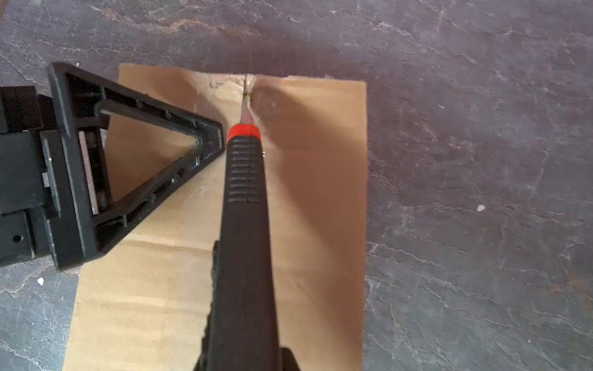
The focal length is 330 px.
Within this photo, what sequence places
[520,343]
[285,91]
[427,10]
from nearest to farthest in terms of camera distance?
[285,91] < [520,343] < [427,10]

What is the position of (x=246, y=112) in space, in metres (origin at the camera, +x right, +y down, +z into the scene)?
(-0.024, -0.032, 0.153)

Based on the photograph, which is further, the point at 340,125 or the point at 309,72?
the point at 309,72

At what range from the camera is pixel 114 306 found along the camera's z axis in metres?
0.138

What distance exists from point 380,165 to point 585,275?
0.197 metres

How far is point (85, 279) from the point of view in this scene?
0.139 metres

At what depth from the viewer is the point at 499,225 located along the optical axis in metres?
0.344

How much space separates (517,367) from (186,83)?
0.349 meters

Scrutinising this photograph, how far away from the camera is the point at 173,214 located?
0.490 feet

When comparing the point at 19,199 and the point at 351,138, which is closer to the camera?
the point at 19,199

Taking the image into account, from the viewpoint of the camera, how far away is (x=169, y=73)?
0.528 feet

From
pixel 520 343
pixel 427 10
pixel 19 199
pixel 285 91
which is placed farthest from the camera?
pixel 427 10

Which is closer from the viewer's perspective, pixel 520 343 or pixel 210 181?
pixel 210 181

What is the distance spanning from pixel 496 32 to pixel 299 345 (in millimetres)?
374

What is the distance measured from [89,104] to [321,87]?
0.107 m

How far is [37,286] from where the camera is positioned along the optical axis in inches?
10.96

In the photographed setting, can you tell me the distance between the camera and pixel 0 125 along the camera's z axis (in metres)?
0.102

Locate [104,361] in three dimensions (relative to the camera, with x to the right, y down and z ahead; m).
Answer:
(-0.084, 0.073, 0.134)

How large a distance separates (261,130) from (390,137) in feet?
0.706

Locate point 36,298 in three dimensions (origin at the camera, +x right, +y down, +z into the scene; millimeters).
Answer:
(-245, 100, 277)

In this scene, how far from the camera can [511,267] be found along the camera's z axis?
1.109 feet

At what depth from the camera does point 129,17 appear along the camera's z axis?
0.337 meters

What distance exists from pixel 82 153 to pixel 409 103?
317 millimetres
